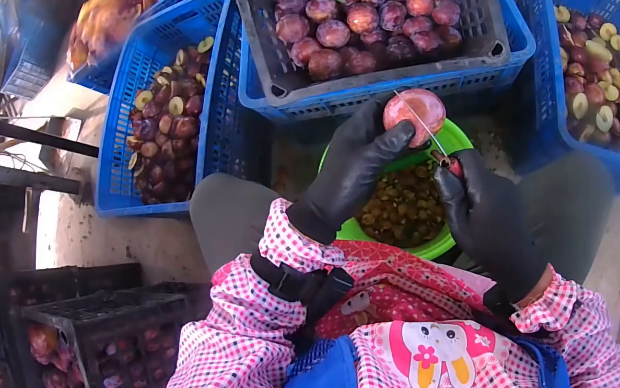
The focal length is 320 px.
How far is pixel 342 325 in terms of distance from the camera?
382 millimetres

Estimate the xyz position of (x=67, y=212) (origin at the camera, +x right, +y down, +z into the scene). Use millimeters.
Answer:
(-1139, 27, 1173)

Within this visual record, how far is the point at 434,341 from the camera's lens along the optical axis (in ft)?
0.848

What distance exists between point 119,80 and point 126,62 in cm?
5.6

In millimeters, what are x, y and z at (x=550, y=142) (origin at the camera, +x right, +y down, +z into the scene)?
(408, -108, 439)

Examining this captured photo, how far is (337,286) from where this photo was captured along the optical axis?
1.110ft

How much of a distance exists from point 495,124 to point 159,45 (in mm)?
959

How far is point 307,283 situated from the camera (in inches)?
13.46

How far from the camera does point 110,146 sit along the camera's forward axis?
0.725m

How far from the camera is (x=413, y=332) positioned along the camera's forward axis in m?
0.264

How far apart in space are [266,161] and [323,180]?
1.788 ft

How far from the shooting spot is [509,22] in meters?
0.433

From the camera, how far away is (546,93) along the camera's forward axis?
1.497 feet

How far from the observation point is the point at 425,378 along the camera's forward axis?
231 mm

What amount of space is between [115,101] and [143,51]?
0.595 feet

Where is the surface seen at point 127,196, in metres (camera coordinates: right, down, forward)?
(-0.499, -0.013, 0.773)

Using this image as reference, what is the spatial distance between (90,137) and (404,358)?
1.488m
